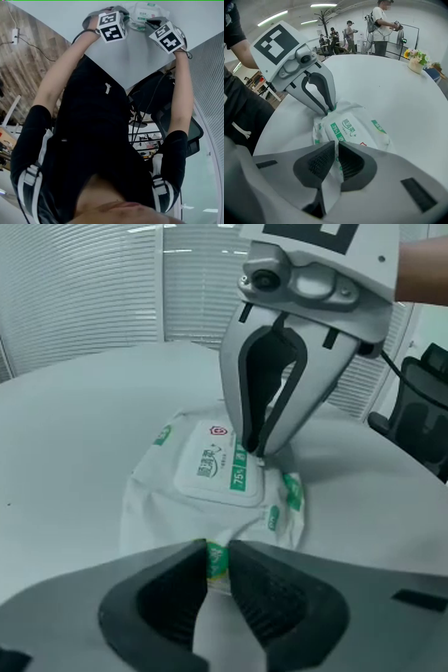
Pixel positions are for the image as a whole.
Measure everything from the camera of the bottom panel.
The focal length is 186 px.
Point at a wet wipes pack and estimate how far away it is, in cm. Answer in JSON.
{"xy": [213, 486], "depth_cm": 13.3}
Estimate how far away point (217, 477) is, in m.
0.139
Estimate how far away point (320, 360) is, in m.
0.101
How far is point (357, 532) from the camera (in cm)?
14.6
